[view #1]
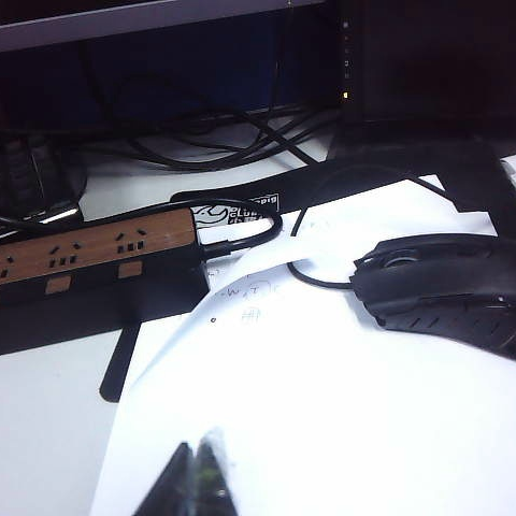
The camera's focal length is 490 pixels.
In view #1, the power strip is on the left.
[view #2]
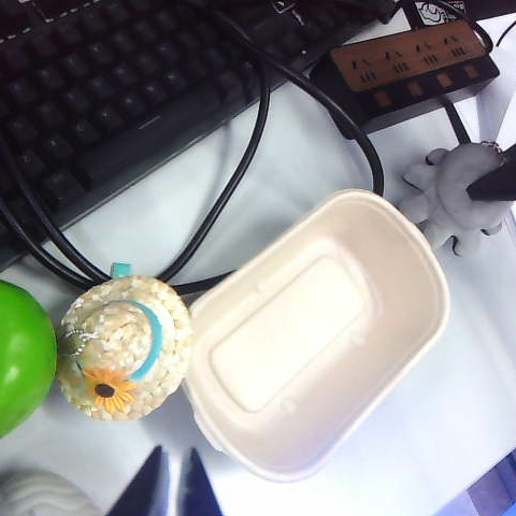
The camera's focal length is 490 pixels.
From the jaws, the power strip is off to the right as seen in the photo.
